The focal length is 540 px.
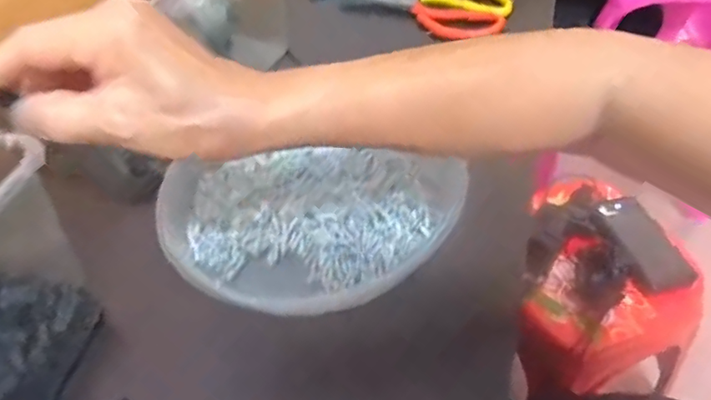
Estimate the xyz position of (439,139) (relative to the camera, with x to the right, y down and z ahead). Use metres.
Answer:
(0.046, -0.033, 0.290)

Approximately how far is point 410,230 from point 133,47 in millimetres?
238

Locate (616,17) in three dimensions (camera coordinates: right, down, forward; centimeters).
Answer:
(46.8, -32.7, 92.9)

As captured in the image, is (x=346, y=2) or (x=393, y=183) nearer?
(x=393, y=183)

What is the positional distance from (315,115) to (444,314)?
1.590ft

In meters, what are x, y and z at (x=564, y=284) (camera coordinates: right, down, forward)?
(0.292, 0.118, 0.732)

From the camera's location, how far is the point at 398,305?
68.0 cm

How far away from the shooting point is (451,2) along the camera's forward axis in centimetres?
62.5

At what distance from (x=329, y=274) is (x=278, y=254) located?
47 millimetres

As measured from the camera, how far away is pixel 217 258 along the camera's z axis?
0.417 m

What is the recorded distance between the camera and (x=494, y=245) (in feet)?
2.440

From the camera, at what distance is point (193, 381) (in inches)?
21.54

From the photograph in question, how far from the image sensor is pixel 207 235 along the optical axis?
43.0 cm

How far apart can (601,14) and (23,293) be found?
3.127ft

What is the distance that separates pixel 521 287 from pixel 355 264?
1.320 ft

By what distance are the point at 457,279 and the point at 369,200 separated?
1.053ft

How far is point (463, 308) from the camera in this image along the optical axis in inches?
27.41

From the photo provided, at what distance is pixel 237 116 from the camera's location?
9.93 inches

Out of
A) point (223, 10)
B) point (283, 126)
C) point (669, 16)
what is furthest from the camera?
point (669, 16)

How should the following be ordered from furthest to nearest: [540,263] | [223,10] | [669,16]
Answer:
1. [669,16]
2. [540,263]
3. [223,10]

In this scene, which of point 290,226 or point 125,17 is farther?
point 290,226

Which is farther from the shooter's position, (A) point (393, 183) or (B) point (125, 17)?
(A) point (393, 183)

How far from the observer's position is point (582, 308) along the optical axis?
0.701m
